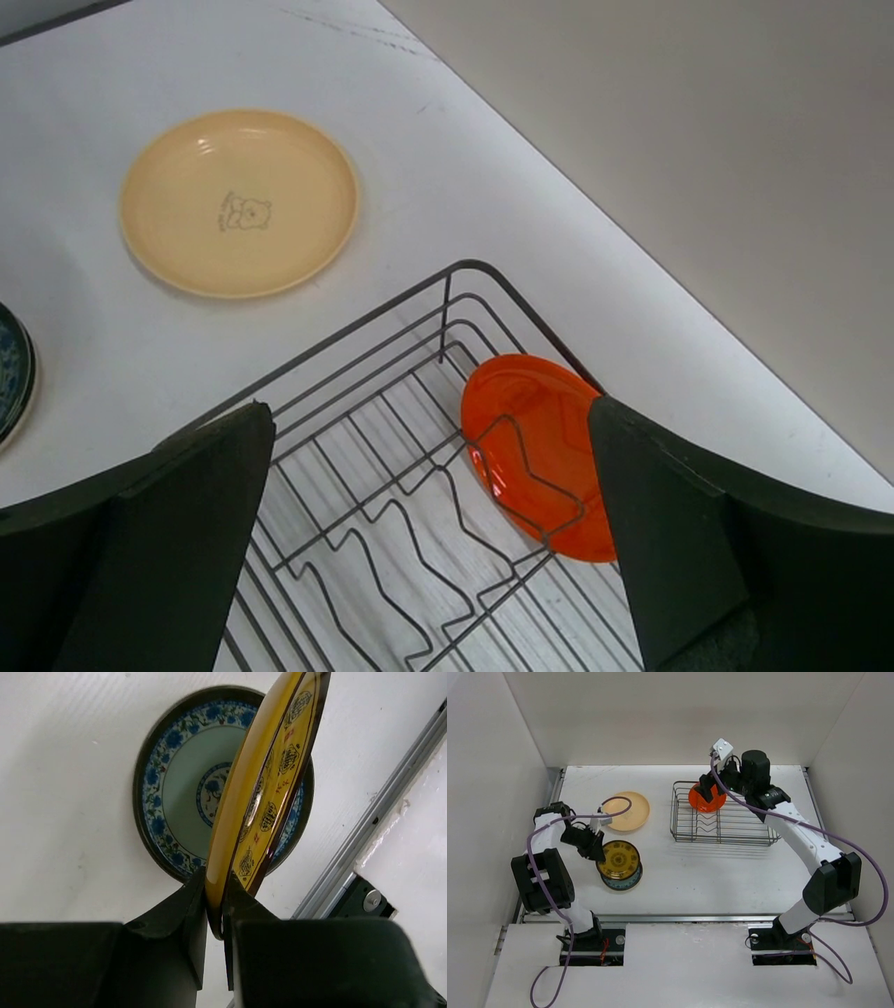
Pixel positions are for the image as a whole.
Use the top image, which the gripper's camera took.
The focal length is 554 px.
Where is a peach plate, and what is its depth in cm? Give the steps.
Pixel: (237, 203)
Edges: (120, 203), (356, 203)
Size in pixels = 356 - 120 = 236 px
Actual size ≈ 19.8 cm
Depth = focal length × actual size / size in pixels = 554 × 19.8 / 236 = 46.5 cm
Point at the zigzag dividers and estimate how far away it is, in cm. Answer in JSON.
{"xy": [368, 549], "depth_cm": 39.3}
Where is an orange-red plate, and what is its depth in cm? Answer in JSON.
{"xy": [539, 448], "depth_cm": 36.5}
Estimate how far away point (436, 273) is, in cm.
49.7
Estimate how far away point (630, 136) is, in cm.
47.8
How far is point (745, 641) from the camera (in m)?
0.072
